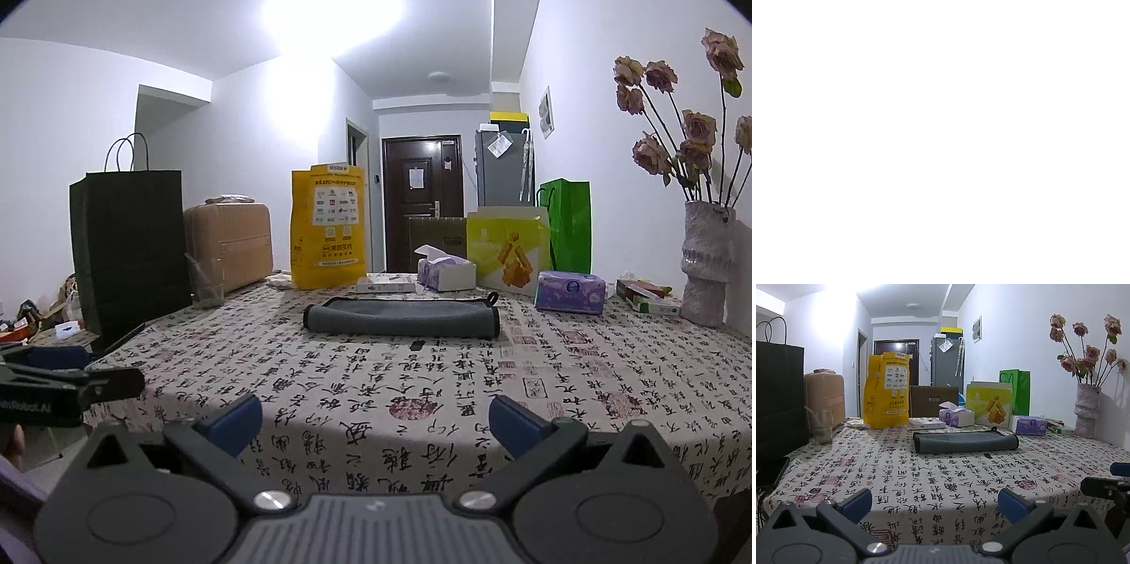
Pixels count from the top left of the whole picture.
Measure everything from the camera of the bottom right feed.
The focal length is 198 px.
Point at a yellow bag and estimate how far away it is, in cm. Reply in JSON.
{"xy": [887, 396], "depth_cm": 74.5}
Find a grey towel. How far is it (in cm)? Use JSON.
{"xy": [965, 442], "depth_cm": 51.1}
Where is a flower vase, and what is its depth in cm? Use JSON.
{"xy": [1087, 414], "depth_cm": 66.2}
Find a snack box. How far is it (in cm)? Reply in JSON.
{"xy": [989, 407], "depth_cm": 83.7}
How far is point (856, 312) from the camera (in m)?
2.970
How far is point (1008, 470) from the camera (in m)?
0.407
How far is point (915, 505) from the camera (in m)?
0.281
